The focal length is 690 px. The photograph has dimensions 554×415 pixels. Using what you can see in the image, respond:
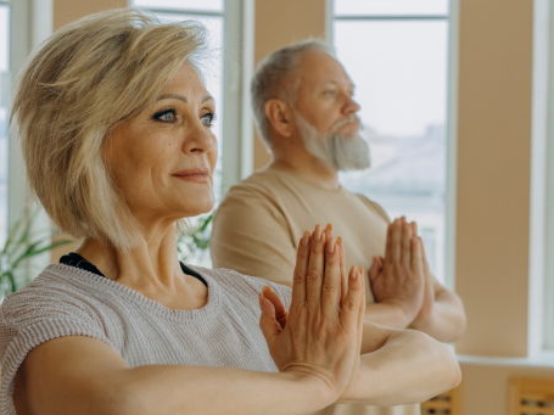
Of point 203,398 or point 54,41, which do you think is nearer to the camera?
point 203,398

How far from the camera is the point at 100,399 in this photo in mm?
738

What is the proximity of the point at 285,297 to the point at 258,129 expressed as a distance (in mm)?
1031

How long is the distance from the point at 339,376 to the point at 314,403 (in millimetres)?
57

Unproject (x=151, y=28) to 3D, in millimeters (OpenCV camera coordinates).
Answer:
(-194, -276, 1076)

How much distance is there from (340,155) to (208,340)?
108 centimetres

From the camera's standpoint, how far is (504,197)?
137 inches

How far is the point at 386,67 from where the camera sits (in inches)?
155

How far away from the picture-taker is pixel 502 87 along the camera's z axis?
3500 mm

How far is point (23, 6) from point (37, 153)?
3024 mm

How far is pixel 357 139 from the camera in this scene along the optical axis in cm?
214

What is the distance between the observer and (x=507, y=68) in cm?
350

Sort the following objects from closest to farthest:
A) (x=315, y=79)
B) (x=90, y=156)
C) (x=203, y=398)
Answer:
(x=203, y=398)
(x=90, y=156)
(x=315, y=79)

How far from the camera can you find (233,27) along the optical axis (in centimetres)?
390

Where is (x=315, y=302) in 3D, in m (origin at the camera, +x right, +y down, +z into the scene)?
(0.05, 0.12, 0.91)

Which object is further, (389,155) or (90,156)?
(389,155)

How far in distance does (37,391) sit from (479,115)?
3.05 m

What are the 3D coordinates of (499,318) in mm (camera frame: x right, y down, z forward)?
(1110, 553, 3476)

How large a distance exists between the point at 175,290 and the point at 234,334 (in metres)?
0.12

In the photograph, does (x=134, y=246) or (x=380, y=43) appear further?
(x=380, y=43)

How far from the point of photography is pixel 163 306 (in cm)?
111

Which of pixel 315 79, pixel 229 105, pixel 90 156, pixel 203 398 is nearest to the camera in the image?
pixel 203 398

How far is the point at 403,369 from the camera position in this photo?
1084 mm
